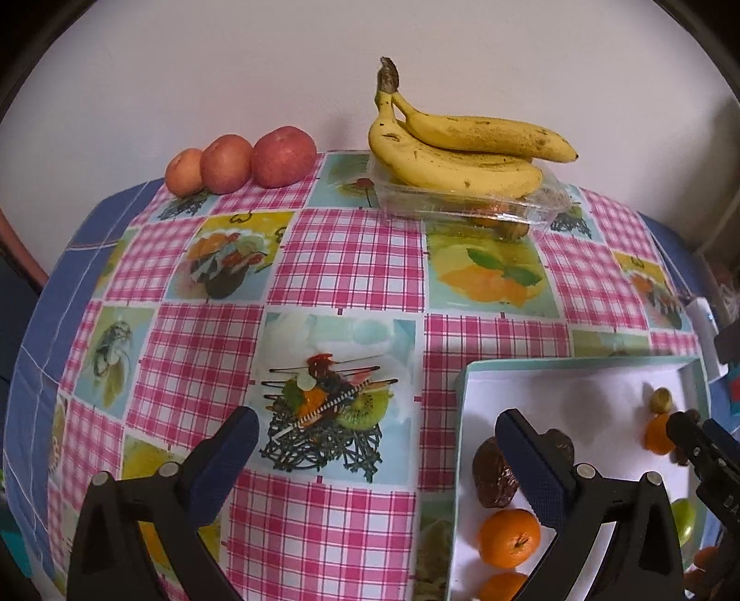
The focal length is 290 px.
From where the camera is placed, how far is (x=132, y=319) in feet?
0.722

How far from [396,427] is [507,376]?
82 mm

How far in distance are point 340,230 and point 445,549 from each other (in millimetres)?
270

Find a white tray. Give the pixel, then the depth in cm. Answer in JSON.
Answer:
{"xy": [578, 364], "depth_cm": 15.8}

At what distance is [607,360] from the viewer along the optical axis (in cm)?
15.4

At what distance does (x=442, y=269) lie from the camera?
228 millimetres

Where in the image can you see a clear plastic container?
(462, 207)

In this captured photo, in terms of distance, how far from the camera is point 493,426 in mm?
159

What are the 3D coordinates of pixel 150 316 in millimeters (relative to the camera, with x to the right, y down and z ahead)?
(-217, 10, 221)

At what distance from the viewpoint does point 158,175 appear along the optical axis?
384 millimetres

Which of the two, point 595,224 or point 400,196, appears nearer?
point 400,196

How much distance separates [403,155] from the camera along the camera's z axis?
20.6cm

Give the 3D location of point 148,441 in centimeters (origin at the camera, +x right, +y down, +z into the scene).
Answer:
(-18.2, 10.9, 15.8)

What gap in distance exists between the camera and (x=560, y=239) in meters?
0.262

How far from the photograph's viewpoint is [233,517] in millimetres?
134

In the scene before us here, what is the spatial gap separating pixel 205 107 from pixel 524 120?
43.9 centimetres

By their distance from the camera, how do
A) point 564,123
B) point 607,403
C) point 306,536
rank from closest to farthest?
point 306,536 → point 607,403 → point 564,123

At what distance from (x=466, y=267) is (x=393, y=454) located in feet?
0.517

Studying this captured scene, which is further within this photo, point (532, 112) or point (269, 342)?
point (532, 112)
